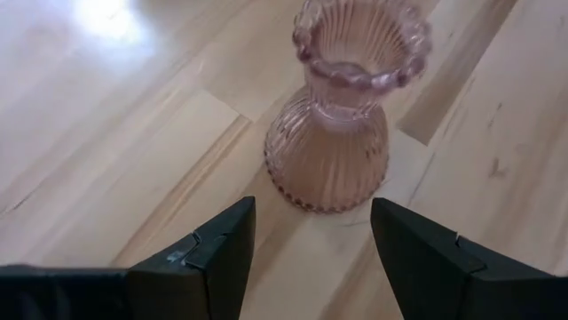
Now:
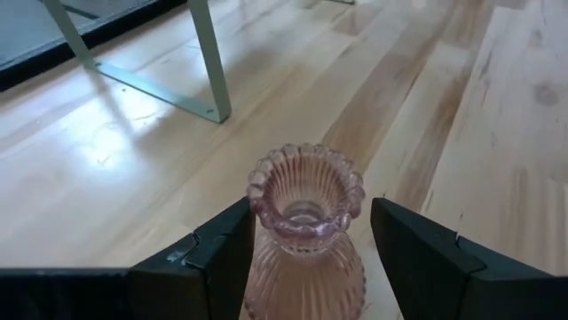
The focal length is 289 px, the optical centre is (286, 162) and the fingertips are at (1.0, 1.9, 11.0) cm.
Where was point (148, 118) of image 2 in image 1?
out of view
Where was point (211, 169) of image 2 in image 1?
[234, 33]
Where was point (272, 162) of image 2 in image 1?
[322, 4]
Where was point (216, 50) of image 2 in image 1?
out of view
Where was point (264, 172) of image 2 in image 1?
[312, 15]
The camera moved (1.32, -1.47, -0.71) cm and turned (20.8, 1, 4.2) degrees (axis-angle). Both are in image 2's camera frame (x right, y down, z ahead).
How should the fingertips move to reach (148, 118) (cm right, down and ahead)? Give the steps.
Match in image 1: out of view, so can't triangulate
Depth by eye ≈ 26.5 cm
Right of the camera = (x − centre x) × depth ÷ focal length = (148 − 286) × 26.5 ÷ 289 = -12.7 cm
Down from the camera = (y − centre y) × depth ÷ focal length = (118 − 162) × 26.5 ÷ 289 = -4.0 cm
From the fingertips = (right, down, depth) − fingertips = (-12.7, -4.0, 26.5) − (1.0, 1.9, 11.0) = (-13.7, -5.9, 15.5) cm
If I closed now, would that point be between the fingertips? no
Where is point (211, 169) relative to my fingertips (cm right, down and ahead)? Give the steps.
Match in image 1: (234, 33)
Lens distortion: small
Without the rotation = (234, 33) rotated by (-20.8, -1, -4.2) degrees = (228, 149)
Shift in y = 149 − 169 = -20 px
Pixels from centre = 149 − 162 = -13 px
Depth = (focal length × move down − pixels from centre × move ahead) ÷ shift = (289 × (-1.47) − (-13) × (-0.71)) ÷ (-20) = (-424.83 − 9.23) ÷ (-20) = -434.06 ÷ (-20) = 21.7 cm
Right of the camera = (x − centre x) × depth ÷ focal length = (211 − 286) × 21.7 ÷ 289 = -5.6 cm
Down from the camera = (y − centre y) × depth ÷ focal length = (169 − 162) × 21.7 ÷ 289 = 0.5 cm
From the fingertips = (right, down, depth) − fingertips = (-5.6, 0.5, 21.7) − (1.0, 1.9, 11.0) = (-6.6, -1.4, 10.7) cm
If I closed now, would that point be between the fingertips? no
